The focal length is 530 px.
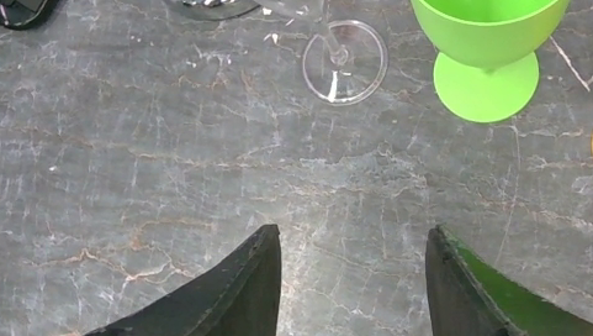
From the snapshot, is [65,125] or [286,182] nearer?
[286,182]

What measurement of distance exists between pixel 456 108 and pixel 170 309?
12.77 inches

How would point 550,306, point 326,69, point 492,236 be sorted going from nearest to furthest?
point 550,306 → point 492,236 → point 326,69

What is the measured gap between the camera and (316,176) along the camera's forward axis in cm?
40.3

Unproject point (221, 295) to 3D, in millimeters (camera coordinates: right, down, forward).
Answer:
(-13, 22, 95)

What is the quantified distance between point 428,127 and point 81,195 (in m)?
0.290

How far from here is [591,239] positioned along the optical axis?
333 millimetres

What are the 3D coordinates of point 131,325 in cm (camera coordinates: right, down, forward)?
(-2.5, 2.4, 8.3)

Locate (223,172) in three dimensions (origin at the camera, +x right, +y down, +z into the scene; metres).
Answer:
(-0.056, 0.003, 0.428)

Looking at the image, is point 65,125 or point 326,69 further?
point 65,125

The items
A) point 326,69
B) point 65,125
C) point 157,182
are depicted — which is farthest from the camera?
point 65,125

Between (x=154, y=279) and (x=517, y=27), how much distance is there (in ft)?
1.073

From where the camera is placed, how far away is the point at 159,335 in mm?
76

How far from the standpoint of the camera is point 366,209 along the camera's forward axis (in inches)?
15.19

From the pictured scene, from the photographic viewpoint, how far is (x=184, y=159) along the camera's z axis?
44.1 cm

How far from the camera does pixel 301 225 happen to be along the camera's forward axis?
400 millimetres

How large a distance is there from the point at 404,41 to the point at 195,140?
0.184 meters

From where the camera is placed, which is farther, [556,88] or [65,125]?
[65,125]

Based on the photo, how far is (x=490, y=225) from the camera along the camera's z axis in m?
0.356

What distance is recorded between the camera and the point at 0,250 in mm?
480

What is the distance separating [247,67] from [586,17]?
0.852ft

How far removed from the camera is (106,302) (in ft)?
1.440

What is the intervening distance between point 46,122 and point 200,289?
44.3cm
